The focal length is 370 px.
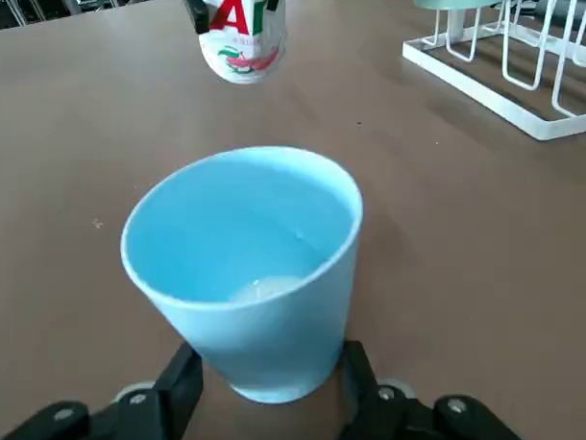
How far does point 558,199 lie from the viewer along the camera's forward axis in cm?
22.1

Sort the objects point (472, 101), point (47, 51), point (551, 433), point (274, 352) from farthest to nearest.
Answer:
point (47, 51) → point (472, 101) → point (551, 433) → point (274, 352)

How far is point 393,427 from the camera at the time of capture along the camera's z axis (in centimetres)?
8.6

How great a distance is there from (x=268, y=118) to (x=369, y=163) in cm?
12.4

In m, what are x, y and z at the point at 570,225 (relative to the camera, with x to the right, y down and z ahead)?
(0.154, 0.003, 0.204)

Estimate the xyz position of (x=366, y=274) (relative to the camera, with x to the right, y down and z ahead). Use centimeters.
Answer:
(3.9, 2.9, 19.7)

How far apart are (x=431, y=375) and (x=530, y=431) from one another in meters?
0.037

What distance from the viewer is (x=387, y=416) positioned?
9.2cm

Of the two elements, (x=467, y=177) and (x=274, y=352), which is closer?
(x=274, y=352)

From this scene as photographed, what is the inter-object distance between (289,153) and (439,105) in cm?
24.6

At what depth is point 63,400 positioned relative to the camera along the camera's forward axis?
165mm

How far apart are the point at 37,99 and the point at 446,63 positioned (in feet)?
1.651

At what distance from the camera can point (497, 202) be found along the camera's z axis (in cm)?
22.6

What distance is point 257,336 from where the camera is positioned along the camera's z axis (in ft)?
0.334

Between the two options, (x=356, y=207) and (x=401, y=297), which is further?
(x=401, y=297)

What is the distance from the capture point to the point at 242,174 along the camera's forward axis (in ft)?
0.476

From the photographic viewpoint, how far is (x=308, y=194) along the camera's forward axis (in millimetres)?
145

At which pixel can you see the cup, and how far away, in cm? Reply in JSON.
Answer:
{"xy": [244, 268], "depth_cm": 17.3}
